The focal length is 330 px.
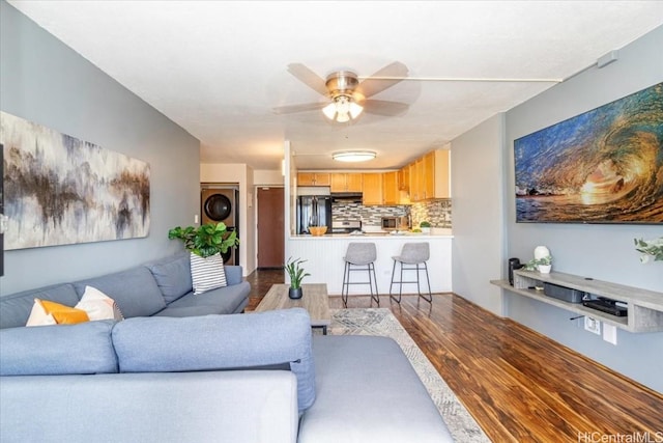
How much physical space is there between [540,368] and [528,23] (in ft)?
7.94

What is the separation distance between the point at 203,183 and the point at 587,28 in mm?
6323

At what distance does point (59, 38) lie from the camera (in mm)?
2152

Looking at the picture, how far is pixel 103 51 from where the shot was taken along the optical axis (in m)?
2.32

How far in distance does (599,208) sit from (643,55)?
1.04m

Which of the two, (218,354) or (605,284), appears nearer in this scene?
(218,354)

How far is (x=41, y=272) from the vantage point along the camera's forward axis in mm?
2047

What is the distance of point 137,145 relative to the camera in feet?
10.4

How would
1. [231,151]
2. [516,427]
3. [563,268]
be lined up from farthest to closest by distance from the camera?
[231,151]
[563,268]
[516,427]

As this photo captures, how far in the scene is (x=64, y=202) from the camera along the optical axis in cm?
219

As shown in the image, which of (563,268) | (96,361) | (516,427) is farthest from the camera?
(563,268)

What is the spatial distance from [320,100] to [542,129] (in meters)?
2.13

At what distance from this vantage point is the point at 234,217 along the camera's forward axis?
22.2ft

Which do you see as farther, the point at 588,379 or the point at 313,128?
the point at 313,128

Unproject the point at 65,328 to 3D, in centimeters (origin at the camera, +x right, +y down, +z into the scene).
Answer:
(-89, 36, 111)

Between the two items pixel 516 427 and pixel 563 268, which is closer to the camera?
pixel 516 427

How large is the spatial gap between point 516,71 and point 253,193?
607 centimetres

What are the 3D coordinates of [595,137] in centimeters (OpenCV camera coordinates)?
(202, -64, 253)

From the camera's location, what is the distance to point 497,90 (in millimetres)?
3090

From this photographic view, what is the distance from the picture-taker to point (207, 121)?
3.97 metres

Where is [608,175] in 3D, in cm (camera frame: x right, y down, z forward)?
(203, -33, 242)

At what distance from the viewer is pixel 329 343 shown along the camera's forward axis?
1.84 metres

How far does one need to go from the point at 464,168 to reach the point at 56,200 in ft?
14.6
